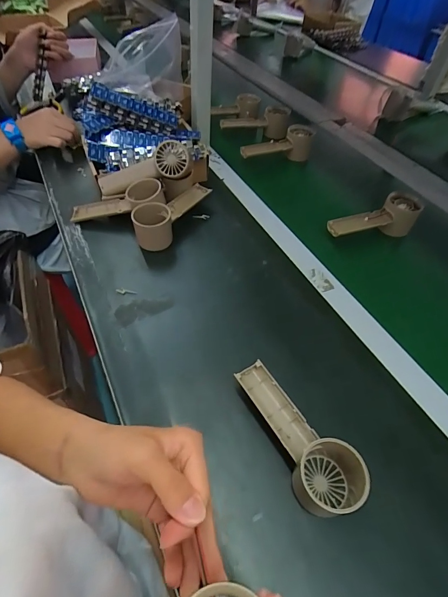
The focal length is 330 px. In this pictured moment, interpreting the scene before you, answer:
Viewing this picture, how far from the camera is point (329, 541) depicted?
30.4 cm

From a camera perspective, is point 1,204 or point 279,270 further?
point 1,204

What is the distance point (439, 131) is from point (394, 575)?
1.145m

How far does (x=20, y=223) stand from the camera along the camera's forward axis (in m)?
0.804

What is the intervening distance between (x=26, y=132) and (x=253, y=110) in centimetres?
51.1

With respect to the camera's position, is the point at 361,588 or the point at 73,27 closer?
the point at 361,588

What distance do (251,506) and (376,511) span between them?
0.394 ft

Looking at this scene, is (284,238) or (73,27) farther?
(73,27)

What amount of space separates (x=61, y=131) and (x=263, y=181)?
1.444 feet

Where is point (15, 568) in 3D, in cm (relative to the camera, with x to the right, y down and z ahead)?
(-10.2, 13.2, 16.2)

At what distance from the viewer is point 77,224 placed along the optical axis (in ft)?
1.798

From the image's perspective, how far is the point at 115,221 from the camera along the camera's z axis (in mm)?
550

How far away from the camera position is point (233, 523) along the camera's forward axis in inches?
12.11

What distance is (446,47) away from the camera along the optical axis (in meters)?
0.911

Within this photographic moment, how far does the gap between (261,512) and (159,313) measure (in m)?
0.256

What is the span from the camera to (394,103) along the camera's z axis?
86.2cm

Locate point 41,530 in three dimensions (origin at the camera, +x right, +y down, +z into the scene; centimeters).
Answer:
(-10.1, 12.9, 18.4)

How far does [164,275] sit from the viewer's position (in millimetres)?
489

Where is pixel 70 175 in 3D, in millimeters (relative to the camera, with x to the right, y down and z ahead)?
(-304, -244, 656)

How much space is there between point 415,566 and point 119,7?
189.0 cm

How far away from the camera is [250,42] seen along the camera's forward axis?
1.423 meters

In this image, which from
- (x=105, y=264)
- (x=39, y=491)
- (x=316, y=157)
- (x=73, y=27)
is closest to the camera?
(x=39, y=491)

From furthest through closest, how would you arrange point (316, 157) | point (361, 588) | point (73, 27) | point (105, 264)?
point (73, 27) → point (316, 157) → point (105, 264) → point (361, 588)
